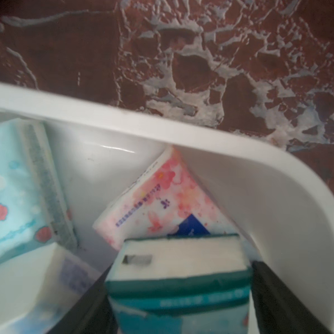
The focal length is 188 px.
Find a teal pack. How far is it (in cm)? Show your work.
Location: (175, 301)
Edges: (105, 284), (250, 284)
Span in the image = 250 − 105 = 145 px
Real span ≈ 5.0 cm
Distance = focal length × real span / span in the image = 188 × 5.0 / 145 = 6.5 cm
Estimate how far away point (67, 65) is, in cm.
10.6
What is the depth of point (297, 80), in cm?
11.8
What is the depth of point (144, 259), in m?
0.073
